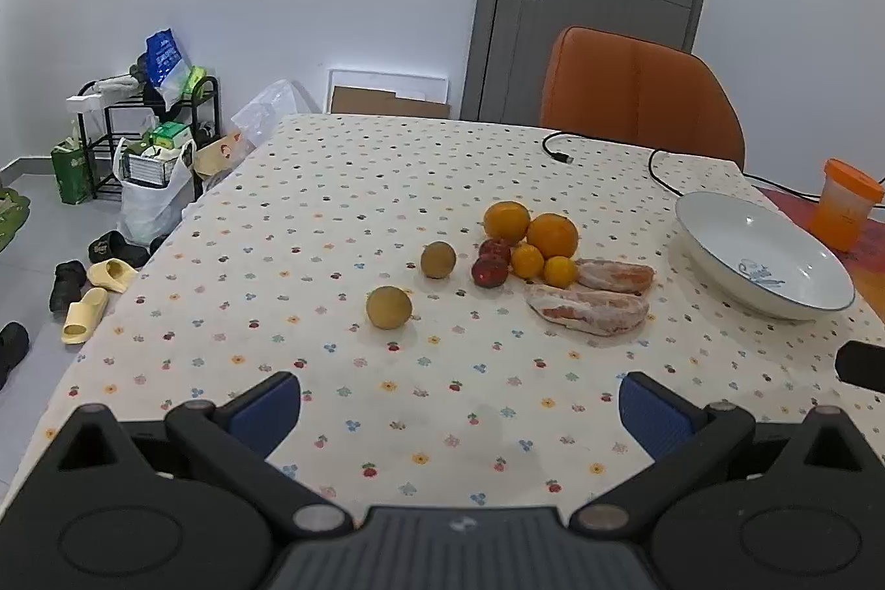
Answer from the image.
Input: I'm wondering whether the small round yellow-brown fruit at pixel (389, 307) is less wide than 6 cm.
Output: Yes.
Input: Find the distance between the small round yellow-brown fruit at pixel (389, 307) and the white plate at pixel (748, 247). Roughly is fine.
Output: Best guess: 40 cm.
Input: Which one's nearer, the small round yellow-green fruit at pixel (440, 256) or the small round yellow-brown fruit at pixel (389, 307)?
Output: That would be the small round yellow-brown fruit.
